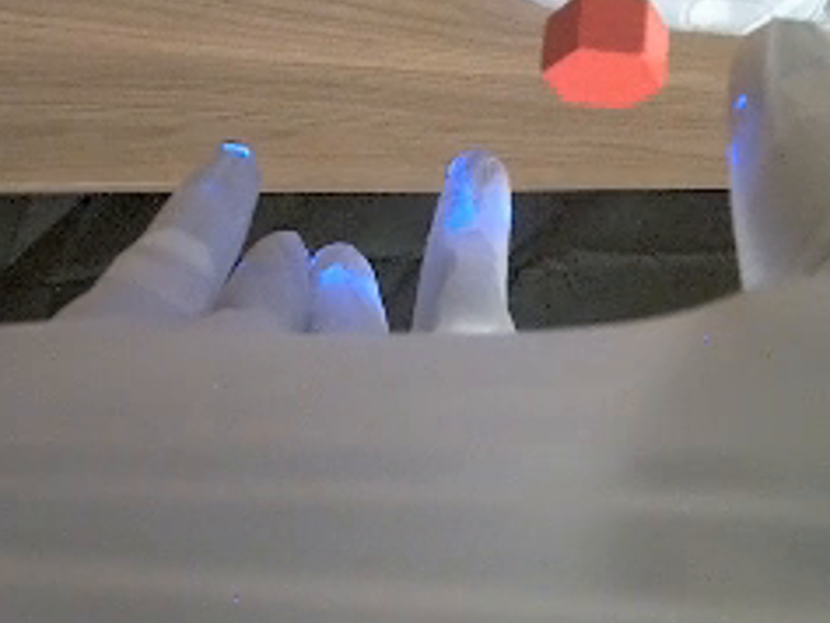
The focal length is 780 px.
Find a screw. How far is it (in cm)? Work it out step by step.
Pixel: (604, 33)
Edge pixels: (551, 21), (660, 21)
Apparent size = 660 - 551 = 109 px
Real size ~ 2.1 cm
Distance from the camera = focal length * real size / apparent size = 780 * 2.1 / 109 = 15.0 cm
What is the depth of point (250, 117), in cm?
51.0
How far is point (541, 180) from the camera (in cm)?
66.9
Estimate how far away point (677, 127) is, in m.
0.620
